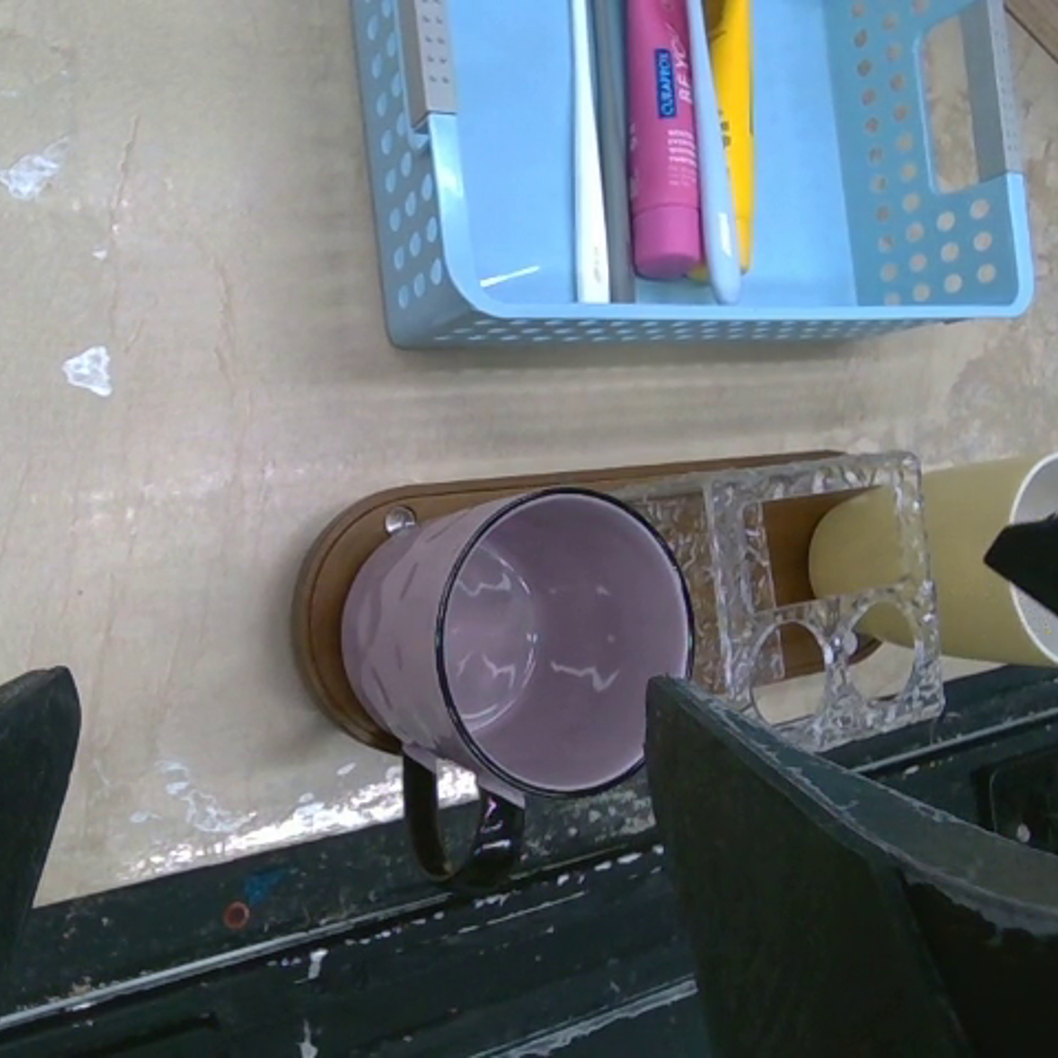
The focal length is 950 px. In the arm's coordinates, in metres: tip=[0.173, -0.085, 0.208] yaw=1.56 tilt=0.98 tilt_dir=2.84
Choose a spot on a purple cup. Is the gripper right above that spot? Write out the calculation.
Purple cup: pixel (519, 600)
Where the gripper would land: (147, 643)
Gap right in the picture: about 0.128 m
Gap up in the picture: about 0.017 m
Picture right, in the arm's axes = (cos(yaw), sin(yaw)) = (cos(1.56), sin(1.56)) = (0.011, 1.000)
Picture up, in the arm's axes = (-sin(yaw), cos(yaw)) = (-1.000, 0.011)
Move = gap right * picture right + gap up * picture up = 0.128 * (0.011, 1.000) + 0.017 * (-1.000, 0.011) = (-0.016, 0.128) m
New position = tip + move = (0.173, -0.085) + (-0.016, 0.128) = (0.157, 0.043) m
Distance to move = sqrt((-0.016)^2 + 0.128^2) = 0.129 m
Lined up (within 0.02 m)? 0.129 >= 0.02, so no
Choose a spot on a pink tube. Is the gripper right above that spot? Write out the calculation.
Pink tube: pixel (662, 133)
Where the gripper would land: (147, 643)
Gap right in the picture: about 0.205 m
Gap up in the picture: about 0.218 m
Picture right, in the arm's axes = (cos(yaw), sin(yaw)) = (cos(1.56), sin(1.56)) = (0.011, 1.000)
Picture up, in the arm's axes = (-sin(yaw), cos(yaw)) = (-1.000, 0.011)
Move = gap right * picture right + gap up * picture up = 0.205 * (0.011, 1.000) + 0.218 * (-1.000, 0.011) = (-0.216, 0.207) m
New position = tip + move = (0.173, -0.085) + (-0.216, 0.207) = (-0.043, 0.122) m
Distance to move = sqrt((-0.216)^2 + 0.207^2) = 0.299 m
Lined up (within 0.02 m)? 0.299 >= 0.02, so no
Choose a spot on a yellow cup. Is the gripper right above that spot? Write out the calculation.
Yellow cup: pixel (999, 627)
Where the gripper would land: (147, 643)
Gap right in the picture: about 0.281 m
Gap up in the picture: about 0.008 m
Picture right, in the arm's axes = (cos(yaw), sin(yaw)) = (cos(1.56), sin(1.56)) = (0.011, 1.000)
Picture up, in the arm's axes = (-sin(yaw), cos(yaw)) = (-1.000, 0.011)
Move = gap right * picture right + gap up * picture up = 0.281 * (0.011, 1.000) + 0.008 * (-1.000, 0.011) = (-0.005, 0.281) m
New position = tip + move = (0.173, -0.085) + (-0.005, 0.281) = (0.168, 0.196) m
Distance to move = sqrt((-0.005)^2 + 0.281^2) = 0.281 m
Lined up (within 0.02 m)? 0.281 >= 0.02, so no
